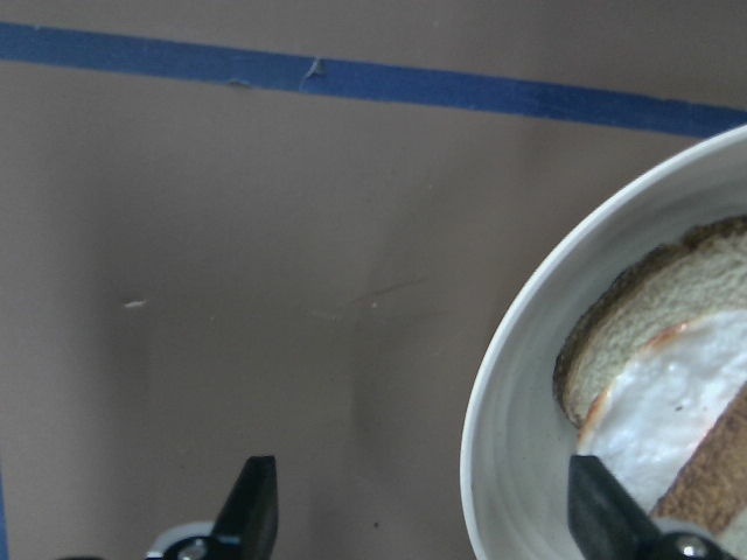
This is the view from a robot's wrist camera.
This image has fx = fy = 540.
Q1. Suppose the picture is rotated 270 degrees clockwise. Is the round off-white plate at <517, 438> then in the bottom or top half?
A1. top

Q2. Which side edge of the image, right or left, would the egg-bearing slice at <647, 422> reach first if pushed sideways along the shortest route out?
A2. right

